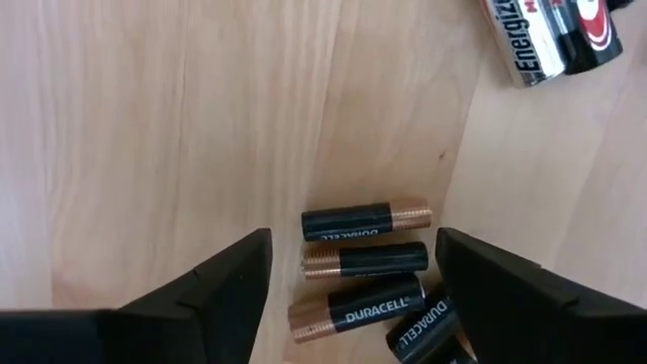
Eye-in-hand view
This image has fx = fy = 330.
Operator: Must the end effector translate rightward to align with the silvery battery at column 527, row 34? Format: JSON
Robot: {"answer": true}
Operator: Estimate the sideways and vertical offset of the dark battery at column 398, row 258 from the gripper's line of sight. Report lengths in centimeters. Format: JSON Count right and up as positive.
Robot: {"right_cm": 1.4, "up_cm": -0.5}
Operator: In its own camera frame, must the tool tip rise or drop to point straight at the silvery battery at column 527, row 34? Format: JSON
Robot: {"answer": "up"}
Operator: Give the depth of the silvery battery at column 527, row 34 relative to the camera. Report lengths in centimeters. Format: JSON
Robot: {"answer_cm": 8.9}
